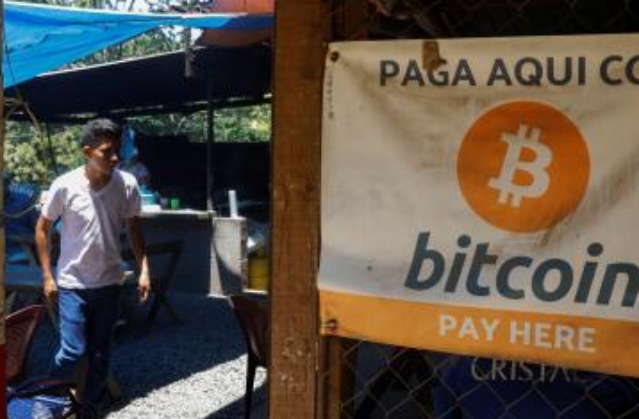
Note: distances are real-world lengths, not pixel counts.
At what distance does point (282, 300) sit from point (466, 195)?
612 mm

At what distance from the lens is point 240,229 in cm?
996

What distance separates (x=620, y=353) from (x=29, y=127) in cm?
1781

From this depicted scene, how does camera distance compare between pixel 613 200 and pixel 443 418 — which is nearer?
pixel 613 200

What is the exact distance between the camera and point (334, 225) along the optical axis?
7.27 ft

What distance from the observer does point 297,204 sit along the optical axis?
2.30m

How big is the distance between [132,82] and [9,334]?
7522 millimetres

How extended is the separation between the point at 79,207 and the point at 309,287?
124 inches

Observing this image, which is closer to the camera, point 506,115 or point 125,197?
point 506,115

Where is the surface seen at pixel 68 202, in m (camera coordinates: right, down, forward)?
(-1.61, -0.05, 5.10)

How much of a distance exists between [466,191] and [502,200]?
88mm

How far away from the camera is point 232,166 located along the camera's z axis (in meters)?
13.3

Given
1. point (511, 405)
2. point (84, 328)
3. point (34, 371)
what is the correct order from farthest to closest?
point (34, 371)
point (84, 328)
point (511, 405)

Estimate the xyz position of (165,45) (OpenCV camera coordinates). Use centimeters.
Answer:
(-534, -569, 2777)

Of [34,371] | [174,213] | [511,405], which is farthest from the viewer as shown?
[174,213]

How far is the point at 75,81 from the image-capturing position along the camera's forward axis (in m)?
11.2

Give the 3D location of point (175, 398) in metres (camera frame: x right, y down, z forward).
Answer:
(-1.09, 1.43, 6.10)

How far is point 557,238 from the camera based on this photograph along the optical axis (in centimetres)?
202

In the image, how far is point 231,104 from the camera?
1268 centimetres

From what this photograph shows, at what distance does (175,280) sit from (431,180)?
873 centimetres

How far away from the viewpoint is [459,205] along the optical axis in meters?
2.09

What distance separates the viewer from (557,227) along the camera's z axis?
2020 mm
